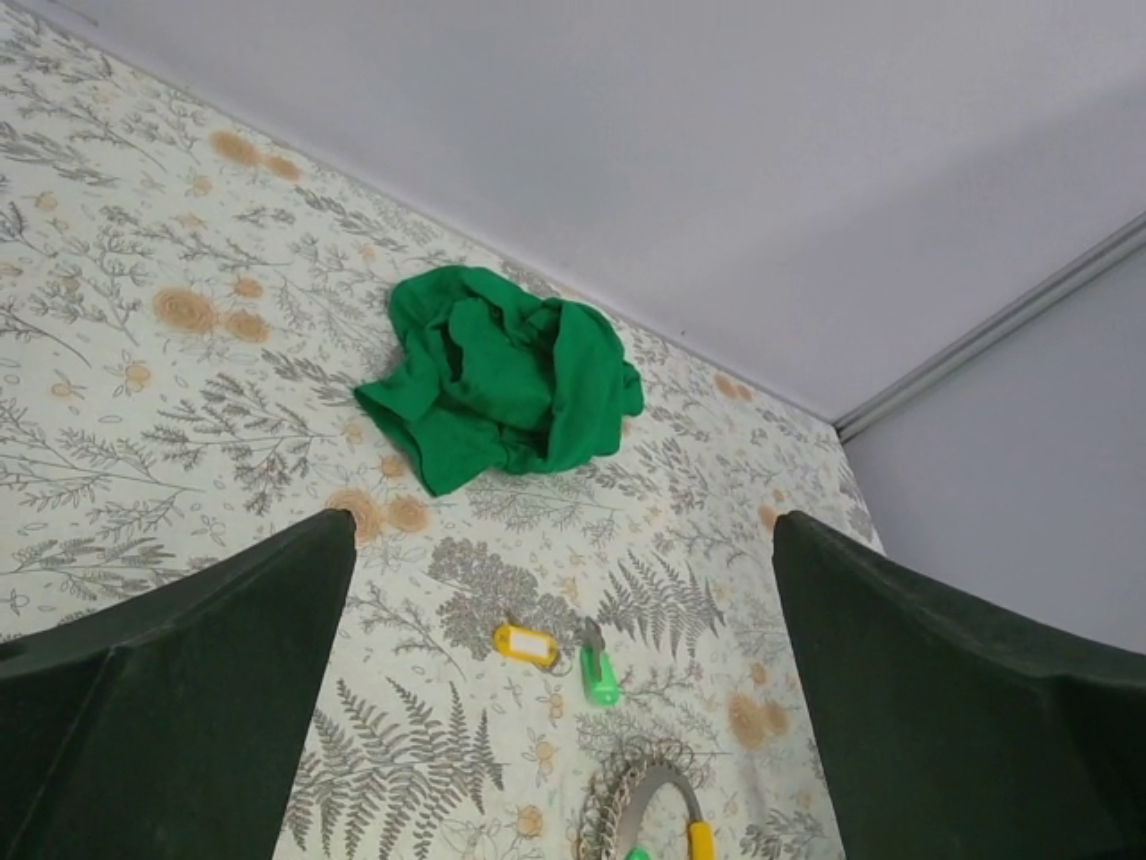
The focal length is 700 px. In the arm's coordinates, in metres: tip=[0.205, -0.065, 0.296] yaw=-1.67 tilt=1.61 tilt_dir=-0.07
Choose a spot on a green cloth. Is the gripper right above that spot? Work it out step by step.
Green cloth: at (514, 384)
Going straight down, the gripper lands at: (207, 818)
Error right in the picture ≈ 0.113 m
Error up in the picture ≈ 0.317 m
Picture right, in the arm's axes = (cos(yaw), sin(yaw)) = (cos(-1.67), sin(-1.67)) = (-0.099, -0.995)
Picture up, in the arm's axes = (-sin(yaw), cos(yaw)) = (0.995, -0.099)
Move = error right * picture right + error up * picture up = 0.113 * (-0.099, -0.995) + 0.317 * (0.995, -0.099) = (0.304, -0.144) m
New position = tip + move = (0.205, -0.065) + (0.304, -0.144) = (0.509, -0.209) m
Distance to move = sqrt(0.304^2 + (-0.144)^2) = 0.336 m
Lined up (within 0.02 m)? 0.336 >= 0.02, so no
